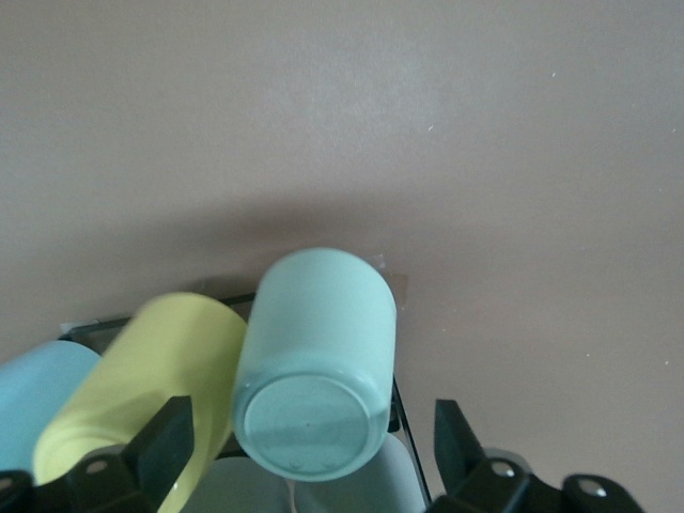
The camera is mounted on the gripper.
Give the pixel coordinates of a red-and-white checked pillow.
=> No red-and-white checked pillow in this image.
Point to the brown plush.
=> No brown plush in view.
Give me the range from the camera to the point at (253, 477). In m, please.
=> 0.222 m.
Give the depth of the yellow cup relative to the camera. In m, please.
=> 0.169 m.
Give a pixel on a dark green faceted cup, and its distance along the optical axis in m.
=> Dark green faceted cup not visible.
